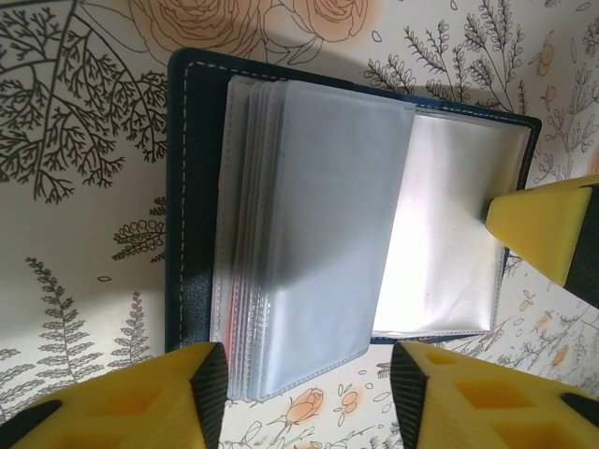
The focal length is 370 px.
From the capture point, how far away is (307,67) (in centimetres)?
11.4

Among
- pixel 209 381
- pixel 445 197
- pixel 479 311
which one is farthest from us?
pixel 479 311

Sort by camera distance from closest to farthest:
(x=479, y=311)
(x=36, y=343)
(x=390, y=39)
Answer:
1. (x=36, y=343)
2. (x=390, y=39)
3. (x=479, y=311)

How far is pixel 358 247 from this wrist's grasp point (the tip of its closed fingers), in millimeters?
41

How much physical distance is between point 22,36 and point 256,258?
0.242 feet

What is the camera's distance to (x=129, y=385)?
0.070 m

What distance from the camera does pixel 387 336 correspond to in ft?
0.521

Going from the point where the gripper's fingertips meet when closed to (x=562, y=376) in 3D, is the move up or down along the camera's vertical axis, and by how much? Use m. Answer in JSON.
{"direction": "down", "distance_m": 0.099}

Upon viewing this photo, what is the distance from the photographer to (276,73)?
0.104m

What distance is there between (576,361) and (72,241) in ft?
1.302

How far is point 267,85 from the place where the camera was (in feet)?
0.306

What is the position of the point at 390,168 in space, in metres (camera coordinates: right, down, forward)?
(0.029, -0.018, 0.118)

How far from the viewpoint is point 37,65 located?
8.2 centimetres

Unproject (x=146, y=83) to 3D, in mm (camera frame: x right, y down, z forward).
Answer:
(-40, -37, 94)

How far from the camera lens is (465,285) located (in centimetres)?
16.2

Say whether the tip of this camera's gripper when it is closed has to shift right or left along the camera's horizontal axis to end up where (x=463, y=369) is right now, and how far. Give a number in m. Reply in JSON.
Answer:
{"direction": "right", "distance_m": 0.031}

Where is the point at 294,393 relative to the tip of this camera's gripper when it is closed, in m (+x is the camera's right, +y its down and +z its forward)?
(-0.005, 0.038, 0.063)

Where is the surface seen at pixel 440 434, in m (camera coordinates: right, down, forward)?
(0.024, 0.037, 0.063)

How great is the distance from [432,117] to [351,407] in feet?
0.459

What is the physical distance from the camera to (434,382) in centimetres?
6.8

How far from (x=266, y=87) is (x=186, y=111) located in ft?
0.073

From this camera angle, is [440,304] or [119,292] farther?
[440,304]

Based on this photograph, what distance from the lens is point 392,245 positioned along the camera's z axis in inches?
5.68

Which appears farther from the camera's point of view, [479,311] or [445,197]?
[479,311]

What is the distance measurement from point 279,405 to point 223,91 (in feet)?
0.416

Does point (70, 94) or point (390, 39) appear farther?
point (390, 39)
